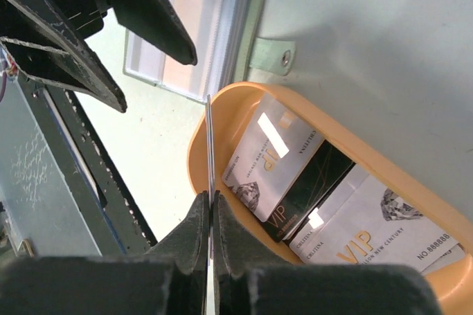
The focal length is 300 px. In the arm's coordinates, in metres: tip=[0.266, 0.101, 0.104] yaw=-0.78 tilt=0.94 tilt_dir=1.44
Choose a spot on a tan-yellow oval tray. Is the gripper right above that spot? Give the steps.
Tan-yellow oval tray: at (195, 159)
Going straight down, the gripper lands at: (285, 173)
Error right in the image ≈ -0.065 m
Error up in the image ≈ 0.006 m
Image right, in the arm's axes = (cos(yaw), sin(yaw)) = (cos(-0.78), sin(-0.78)) = (0.711, -0.703)
Image up, in the arm's axes = (-sin(yaw), cos(yaw)) = (0.703, 0.711)
Move = error right × image right + error up × image up = -0.065 × (0.711, -0.703) + 0.006 × (0.703, 0.711) = (-0.042, 0.050) m
Target = tip + move = (0.266, 0.101) + (-0.042, 0.050) = (0.224, 0.151) m
Length of the move = √((-0.042)² + 0.050²) = 0.065 m
Lined up (within 0.02 m)? 0.065 ≥ 0.02, so no
